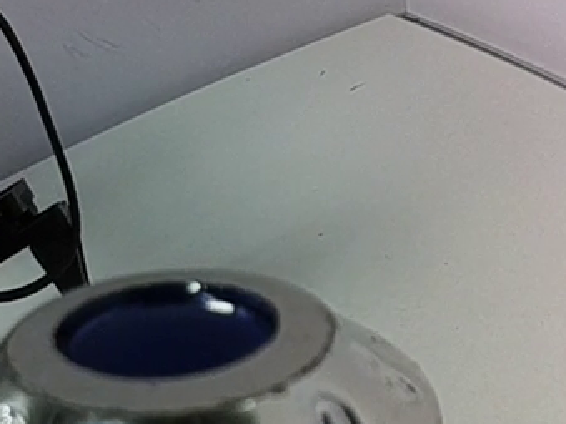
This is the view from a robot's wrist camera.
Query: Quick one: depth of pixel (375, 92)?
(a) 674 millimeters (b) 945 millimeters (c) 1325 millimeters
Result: a
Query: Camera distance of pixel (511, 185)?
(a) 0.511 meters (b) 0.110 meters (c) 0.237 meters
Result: a
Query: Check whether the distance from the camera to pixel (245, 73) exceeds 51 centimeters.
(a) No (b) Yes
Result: b
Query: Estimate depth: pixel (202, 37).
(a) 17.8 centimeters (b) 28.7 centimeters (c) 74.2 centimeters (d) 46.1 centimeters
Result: c
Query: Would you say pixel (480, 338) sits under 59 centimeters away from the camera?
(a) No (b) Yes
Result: b
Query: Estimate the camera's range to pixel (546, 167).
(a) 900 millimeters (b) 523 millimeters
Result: b
